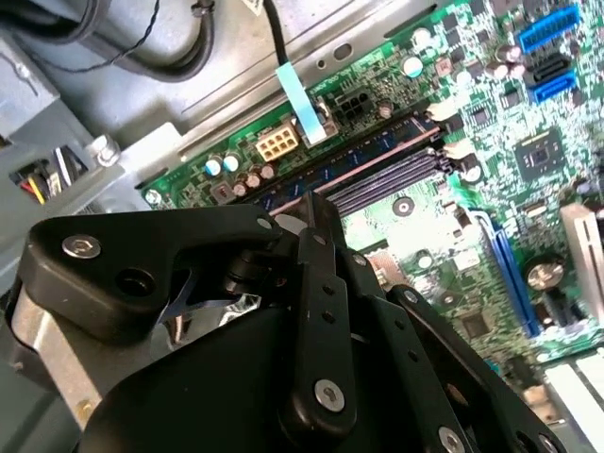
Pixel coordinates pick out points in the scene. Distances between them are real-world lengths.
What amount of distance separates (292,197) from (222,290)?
7.4cm

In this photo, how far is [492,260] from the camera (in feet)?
0.730

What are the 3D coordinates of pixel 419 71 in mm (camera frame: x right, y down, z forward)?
(52, -69, 164)

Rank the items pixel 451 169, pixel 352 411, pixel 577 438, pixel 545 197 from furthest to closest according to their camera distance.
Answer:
pixel 577 438 → pixel 545 197 → pixel 451 169 → pixel 352 411

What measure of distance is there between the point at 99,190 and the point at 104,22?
80mm

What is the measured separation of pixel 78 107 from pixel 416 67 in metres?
0.174

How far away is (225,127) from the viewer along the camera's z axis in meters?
0.197

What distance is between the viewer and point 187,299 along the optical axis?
99 mm

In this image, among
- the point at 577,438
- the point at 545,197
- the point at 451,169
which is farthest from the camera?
the point at 577,438

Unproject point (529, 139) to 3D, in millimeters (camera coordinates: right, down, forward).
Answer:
(115, -44, 186)

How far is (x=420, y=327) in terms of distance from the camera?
0.107 meters

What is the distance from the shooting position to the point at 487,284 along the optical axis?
23.2 cm

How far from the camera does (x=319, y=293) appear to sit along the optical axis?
0.087m

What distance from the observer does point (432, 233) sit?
0.215m

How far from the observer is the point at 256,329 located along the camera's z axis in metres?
0.079

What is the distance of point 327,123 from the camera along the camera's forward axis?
0.582ft

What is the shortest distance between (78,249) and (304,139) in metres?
0.129

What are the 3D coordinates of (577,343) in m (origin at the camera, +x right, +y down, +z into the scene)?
(0.190, 0.081, 0.254)

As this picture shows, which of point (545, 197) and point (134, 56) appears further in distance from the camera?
point (545, 197)

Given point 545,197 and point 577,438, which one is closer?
point 545,197

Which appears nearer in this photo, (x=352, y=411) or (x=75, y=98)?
(x=352, y=411)

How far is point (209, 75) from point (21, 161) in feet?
0.305

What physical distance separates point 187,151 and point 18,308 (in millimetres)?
145
